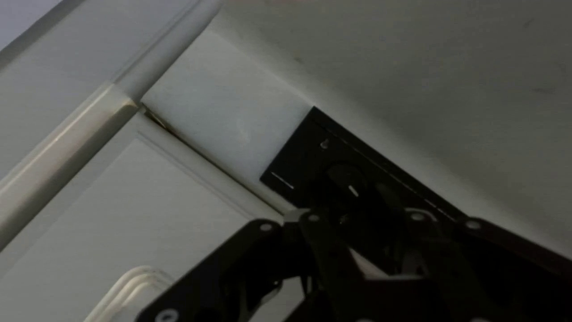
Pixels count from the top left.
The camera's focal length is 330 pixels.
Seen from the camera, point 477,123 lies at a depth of 15 cm.
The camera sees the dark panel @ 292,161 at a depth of 18 cm.
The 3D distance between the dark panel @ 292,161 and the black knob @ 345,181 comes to 3 cm.
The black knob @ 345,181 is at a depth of 17 cm.
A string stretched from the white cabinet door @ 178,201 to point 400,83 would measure 13 cm.
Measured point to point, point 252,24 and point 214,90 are 4 cm apart.
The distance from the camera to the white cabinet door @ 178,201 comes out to 18 cm.
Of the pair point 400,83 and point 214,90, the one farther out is point 214,90.
